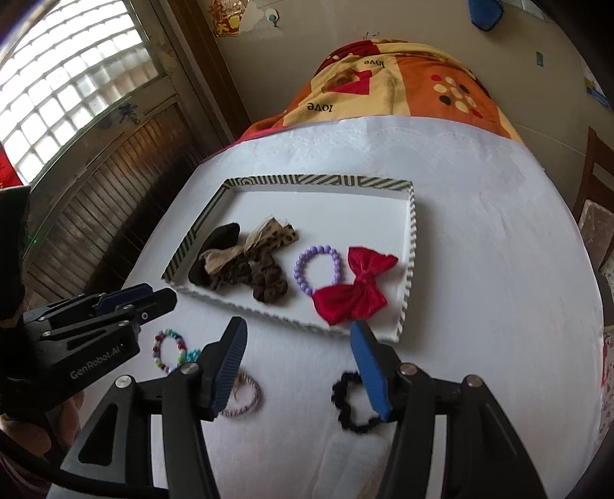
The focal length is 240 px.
I'm wondering how far the tray at column 413, row 238 is from point column 362, row 200. -> 119 millimeters
depth of the tray at column 413, row 238 -> 247 millimeters
Based on this photo, what's the distance between point column 349, row 141 and point column 383, row 191? -> 120 millimeters
